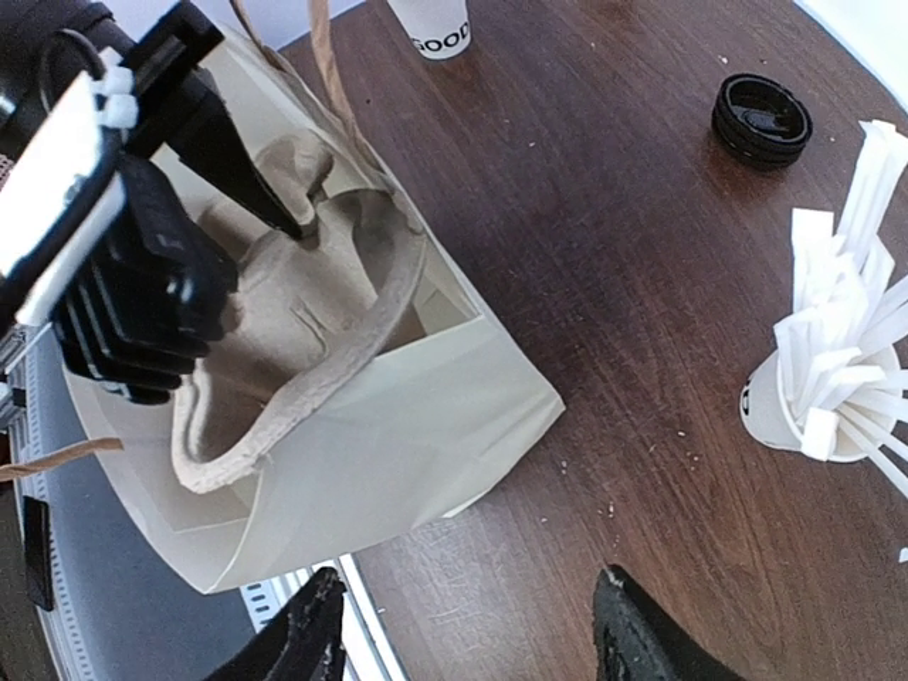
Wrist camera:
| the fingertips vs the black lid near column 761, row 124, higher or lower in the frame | lower |
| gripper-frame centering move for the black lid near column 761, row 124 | right: 0.259 metres, up: 0.122 metres |
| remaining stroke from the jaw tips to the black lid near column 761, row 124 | 0.320 metres |
